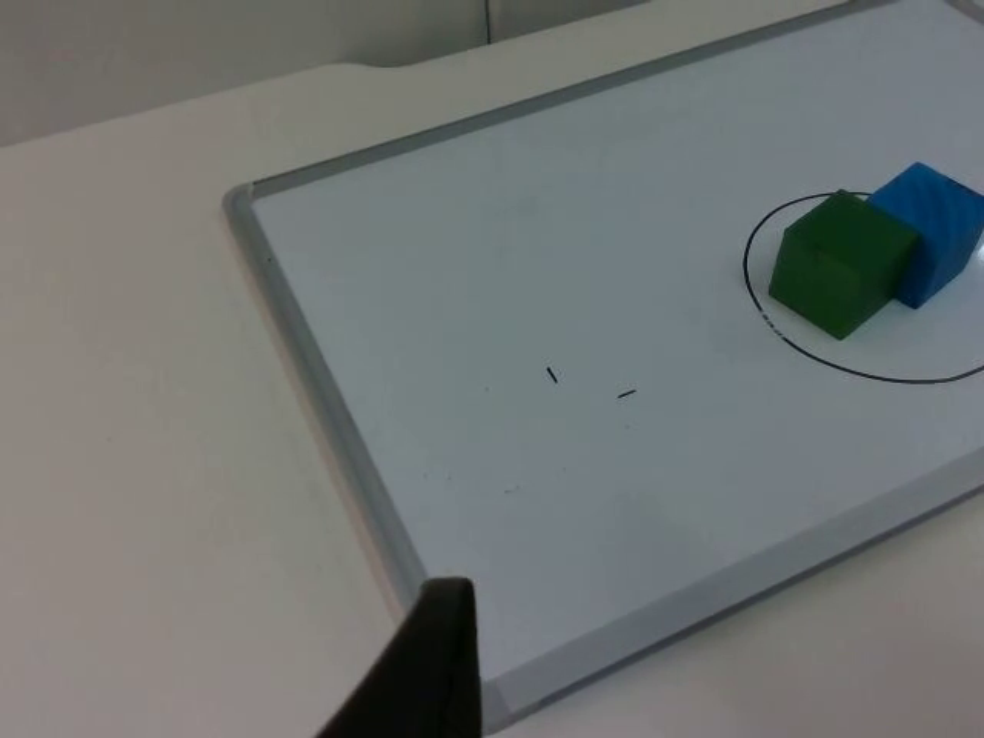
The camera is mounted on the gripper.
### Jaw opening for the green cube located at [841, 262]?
It's about 6.8 centimeters across.

